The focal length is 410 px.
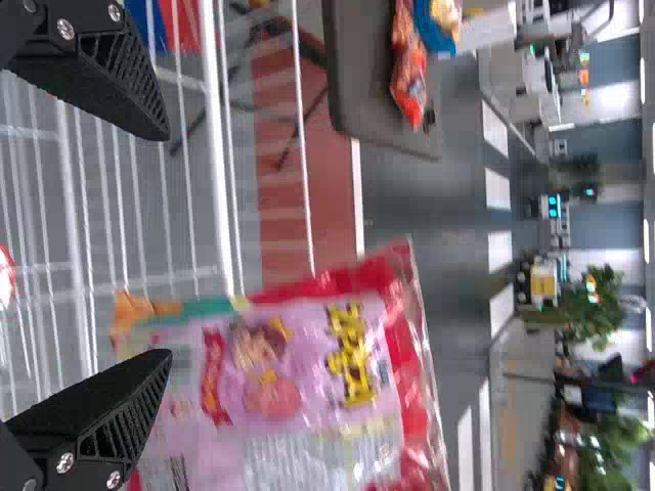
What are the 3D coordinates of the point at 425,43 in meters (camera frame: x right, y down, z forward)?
(0.302, -0.650, 1.300)

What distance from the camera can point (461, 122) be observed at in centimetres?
450.3

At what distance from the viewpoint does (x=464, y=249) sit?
447.0 cm

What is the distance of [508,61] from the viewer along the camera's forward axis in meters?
5.496

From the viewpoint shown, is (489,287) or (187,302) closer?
(187,302)

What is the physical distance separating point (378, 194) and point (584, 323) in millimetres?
5401

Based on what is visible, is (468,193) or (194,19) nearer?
(194,19)

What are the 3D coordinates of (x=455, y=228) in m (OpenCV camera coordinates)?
(1.304, -0.153, 4.250)

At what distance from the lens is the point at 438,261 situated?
12.472 feet

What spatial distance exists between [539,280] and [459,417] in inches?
142.06

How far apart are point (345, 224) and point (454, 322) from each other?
2.265 m

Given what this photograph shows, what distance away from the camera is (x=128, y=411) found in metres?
0.124

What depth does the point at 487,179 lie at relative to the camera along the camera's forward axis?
211.42 inches

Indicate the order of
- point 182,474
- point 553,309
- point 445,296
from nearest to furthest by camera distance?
point 182,474 → point 445,296 → point 553,309

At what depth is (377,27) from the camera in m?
1.036

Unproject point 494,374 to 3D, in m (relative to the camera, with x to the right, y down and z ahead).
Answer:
(2.109, 1.715, 5.200)

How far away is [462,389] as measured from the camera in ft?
14.074

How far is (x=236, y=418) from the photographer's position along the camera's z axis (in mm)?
247

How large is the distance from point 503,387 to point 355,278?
5901 mm

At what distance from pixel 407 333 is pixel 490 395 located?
5471 millimetres

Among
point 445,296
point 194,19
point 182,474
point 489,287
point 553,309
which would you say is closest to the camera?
point 182,474

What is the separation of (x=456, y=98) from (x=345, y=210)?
2.692 metres

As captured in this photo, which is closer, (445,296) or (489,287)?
(445,296)
